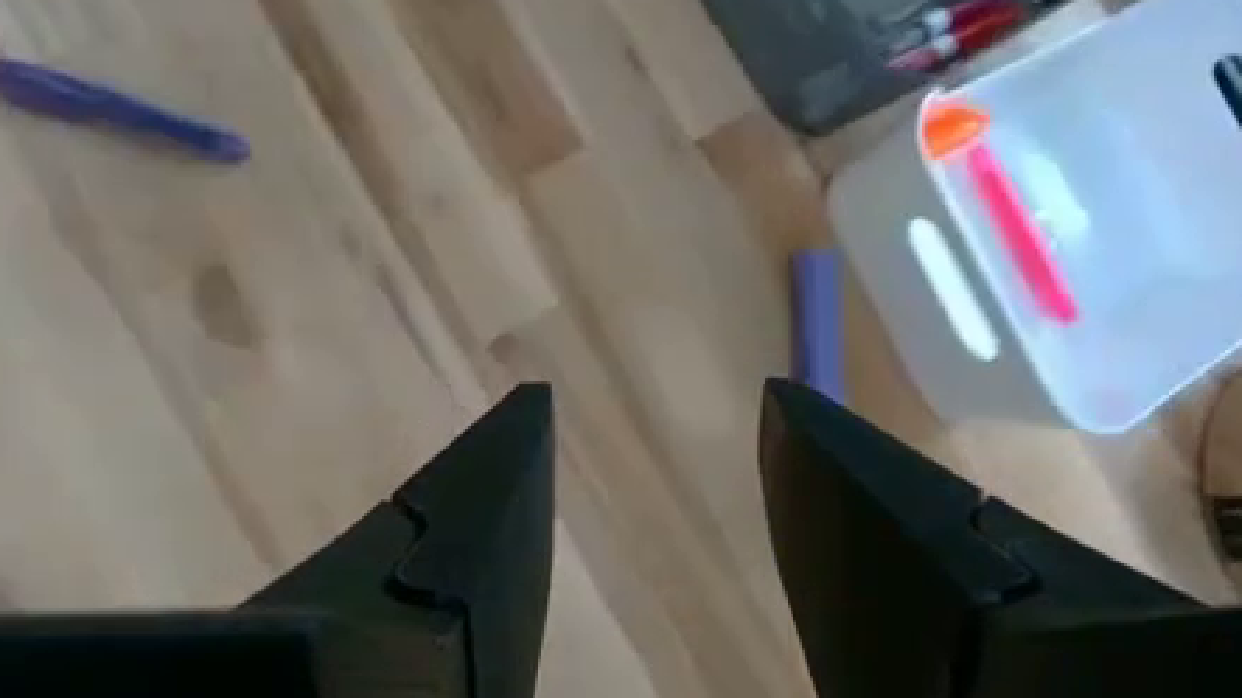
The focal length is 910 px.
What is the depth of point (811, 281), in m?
0.377
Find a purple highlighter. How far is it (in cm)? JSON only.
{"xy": [43, 91], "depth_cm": 31.5}
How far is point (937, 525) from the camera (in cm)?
6.9
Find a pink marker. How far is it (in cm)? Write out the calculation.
Pixel: (1021, 236)
Opposite edges: (974, 149), (1067, 324)
Apparent size = √((1067 − 974)² + (324 − 149)²) = 198 px
Actual size ≈ 8.9 cm
Depth = focal length × actual size ÷ apparent size = 910 × 8.9 ÷ 198 = 40.9 cm
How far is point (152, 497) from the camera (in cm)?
30.2
